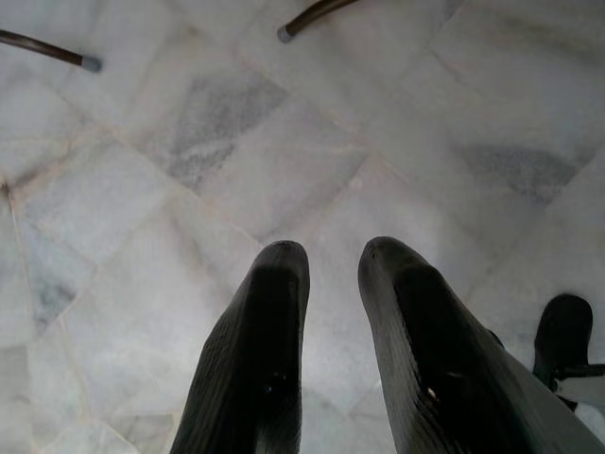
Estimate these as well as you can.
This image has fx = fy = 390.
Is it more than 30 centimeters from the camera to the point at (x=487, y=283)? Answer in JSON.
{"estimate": true}
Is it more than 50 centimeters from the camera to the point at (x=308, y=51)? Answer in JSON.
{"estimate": true}
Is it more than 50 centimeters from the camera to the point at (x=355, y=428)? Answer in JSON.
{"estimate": true}
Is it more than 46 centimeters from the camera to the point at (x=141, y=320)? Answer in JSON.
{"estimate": true}
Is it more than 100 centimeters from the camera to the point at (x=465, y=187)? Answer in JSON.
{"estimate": false}
